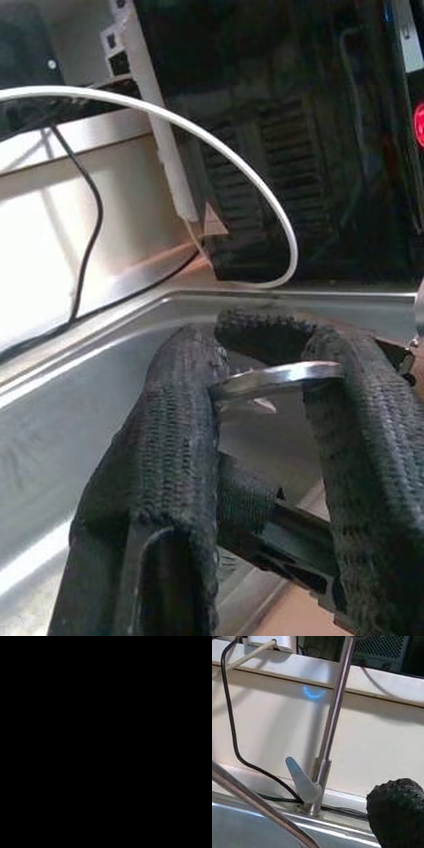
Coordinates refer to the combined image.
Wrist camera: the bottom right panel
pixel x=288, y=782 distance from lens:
562 mm
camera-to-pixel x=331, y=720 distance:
508 mm
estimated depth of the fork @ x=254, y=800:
109 mm
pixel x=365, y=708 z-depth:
566 mm
